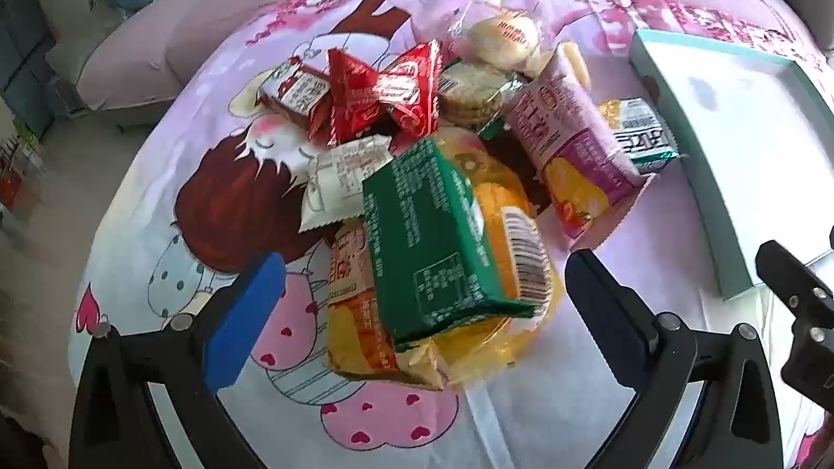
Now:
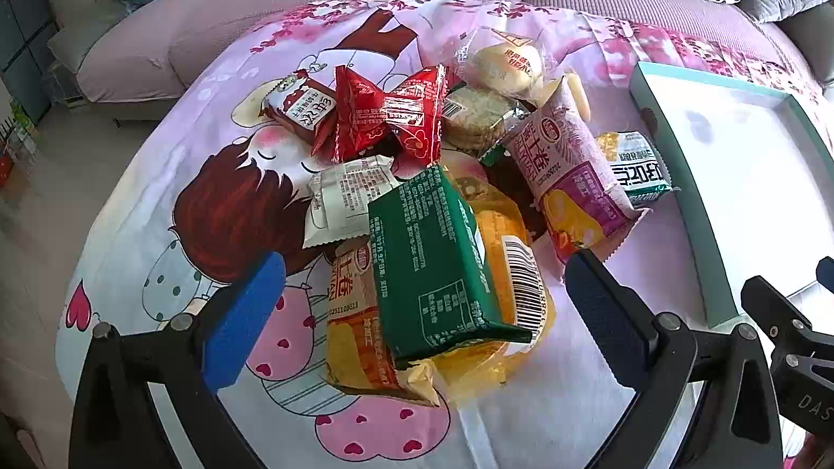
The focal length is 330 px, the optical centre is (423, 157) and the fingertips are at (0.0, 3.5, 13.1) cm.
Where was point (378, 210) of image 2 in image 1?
[372, 186]
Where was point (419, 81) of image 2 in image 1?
[413, 57]
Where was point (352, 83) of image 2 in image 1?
[344, 65]
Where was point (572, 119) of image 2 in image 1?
[570, 86]
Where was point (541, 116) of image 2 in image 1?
[539, 85]
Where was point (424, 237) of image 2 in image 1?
[418, 211]
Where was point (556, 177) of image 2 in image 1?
[557, 146]
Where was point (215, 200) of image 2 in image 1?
[215, 193]
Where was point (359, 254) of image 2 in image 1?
[356, 234]
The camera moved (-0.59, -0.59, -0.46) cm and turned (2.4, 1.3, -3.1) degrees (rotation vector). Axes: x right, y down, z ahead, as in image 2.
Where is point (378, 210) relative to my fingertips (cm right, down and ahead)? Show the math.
In image 1: (372, 186)
Lens distortion: small
Corrected for the turn = (372, 186) rotated by (-2.4, -1.3, 3.1) degrees = (362, 197)
Shift in x = 362 − 378 = -16 px
Pixels from centre = 362 − 423 = -61 px
Depth = (focal length × move right − pixels from centre × move ahead) / shift = (330 × (-0.59) − (-61) × (-0.46)) / (-16) = (-194.7 − 28.06) / (-16) = -222.76 / (-16) = 13.9 cm
Right of the camera = (x − centre x) × depth / focal length = (378 − 423) × 13.9 / 330 = -1.9 cm
Down from the camera = (y − centre y) × depth / focal length = (210 − 157) × 13.9 / 330 = 2.2 cm
Offset = (right, down, depth) − fingertips = (-1.9, 2.2, 13.9) − (0.0, 3.5, 13.1) = (-1.9, -1.3, 0.8) cm
Between the fingers? maybe
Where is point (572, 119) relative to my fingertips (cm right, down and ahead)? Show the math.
In image 1: (570, 86)
Lens distortion: too large to triangulate
Depth by eye ≈ 16.9 cm
Right of the camera ≈ 8.2 cm
Down from the camera ≈ -2.1 cm
Offset = (right, down, depth) − fingertips = (8.2, -2.1, 16.9) − (0.0, 3.5, 13.1) = (8.2, -5.6, 3.8) cm
Between the fingers? no
